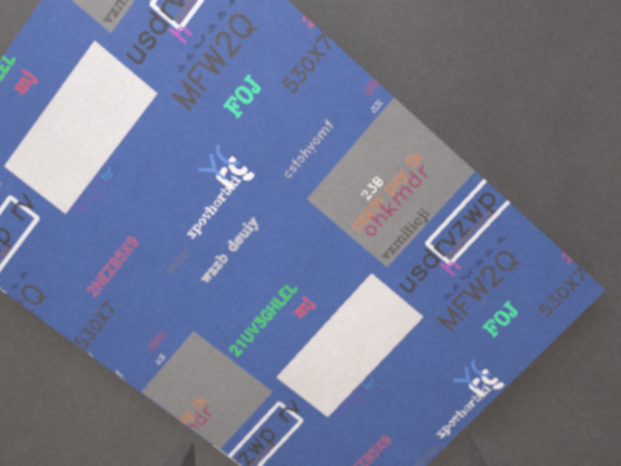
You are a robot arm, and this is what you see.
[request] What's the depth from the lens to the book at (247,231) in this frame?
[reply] Around 8 in.
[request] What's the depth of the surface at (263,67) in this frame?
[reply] Around 8 in.
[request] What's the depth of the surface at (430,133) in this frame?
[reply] Around 8 in.
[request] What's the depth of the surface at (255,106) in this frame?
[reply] Around 8 in.
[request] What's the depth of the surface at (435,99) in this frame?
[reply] Around 8 in.
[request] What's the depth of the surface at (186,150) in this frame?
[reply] Around 8 in.
